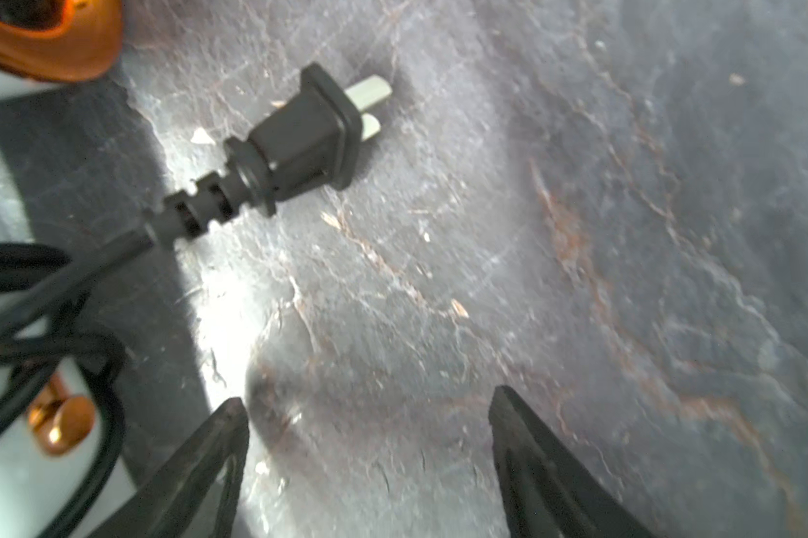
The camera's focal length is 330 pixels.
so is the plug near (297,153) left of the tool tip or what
Yes.
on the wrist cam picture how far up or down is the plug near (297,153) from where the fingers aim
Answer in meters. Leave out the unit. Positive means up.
0.073
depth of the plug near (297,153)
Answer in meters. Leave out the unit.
0.066
